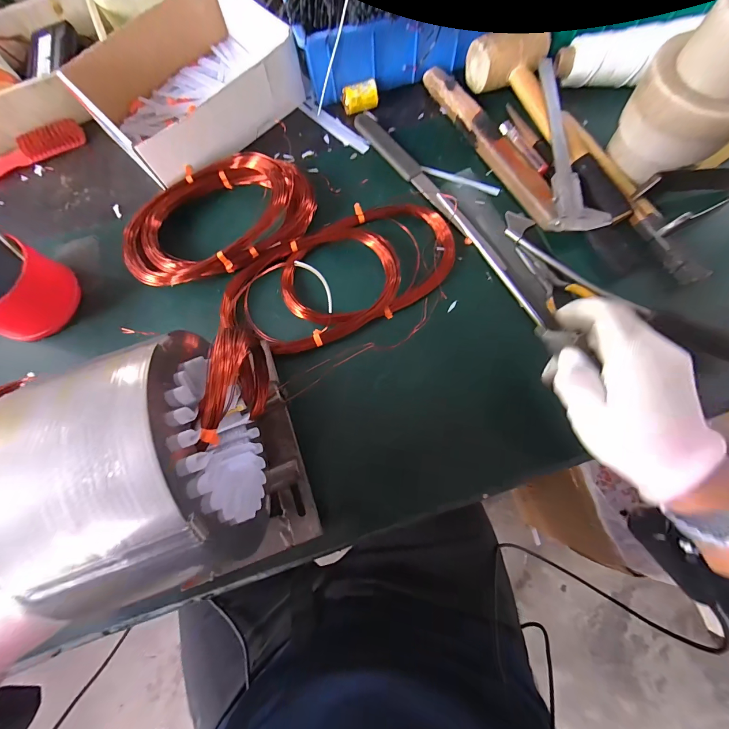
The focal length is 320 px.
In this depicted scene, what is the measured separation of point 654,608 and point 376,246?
124.3 centimetres

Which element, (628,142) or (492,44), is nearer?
(628,142)

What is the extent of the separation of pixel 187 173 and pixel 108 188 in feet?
0.453

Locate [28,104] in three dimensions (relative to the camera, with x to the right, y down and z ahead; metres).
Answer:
(-0.454, -0.352, 0.439)

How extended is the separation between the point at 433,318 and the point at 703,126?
12.17 inches

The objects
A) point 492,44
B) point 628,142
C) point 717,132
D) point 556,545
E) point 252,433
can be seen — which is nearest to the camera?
point 252,433

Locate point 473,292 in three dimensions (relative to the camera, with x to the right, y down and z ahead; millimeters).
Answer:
(125, -82, 372)

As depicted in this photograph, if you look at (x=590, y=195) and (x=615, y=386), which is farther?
(x=590, y=195)

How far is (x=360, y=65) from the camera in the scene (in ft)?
1.390

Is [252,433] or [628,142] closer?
[252,433]

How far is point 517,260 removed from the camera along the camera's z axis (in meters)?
0.376

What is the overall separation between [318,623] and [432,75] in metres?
0.712

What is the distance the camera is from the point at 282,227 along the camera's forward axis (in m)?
0.389

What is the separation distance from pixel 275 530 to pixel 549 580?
41.55 inches

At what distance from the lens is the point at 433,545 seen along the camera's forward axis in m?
0.461

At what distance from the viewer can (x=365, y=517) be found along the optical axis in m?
0.384

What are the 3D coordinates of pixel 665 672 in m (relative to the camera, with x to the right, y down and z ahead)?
(0.866, 0.886, 0.932)

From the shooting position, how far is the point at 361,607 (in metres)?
0.404

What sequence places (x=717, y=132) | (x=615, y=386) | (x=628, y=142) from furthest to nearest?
(x=628, y=142)
(x=717, y=132)
(x=615, y=386)

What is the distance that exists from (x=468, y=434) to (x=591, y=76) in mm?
485

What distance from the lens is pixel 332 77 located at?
43.1cm

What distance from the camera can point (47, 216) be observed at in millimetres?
447

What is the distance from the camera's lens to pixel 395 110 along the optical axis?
0.455 metres
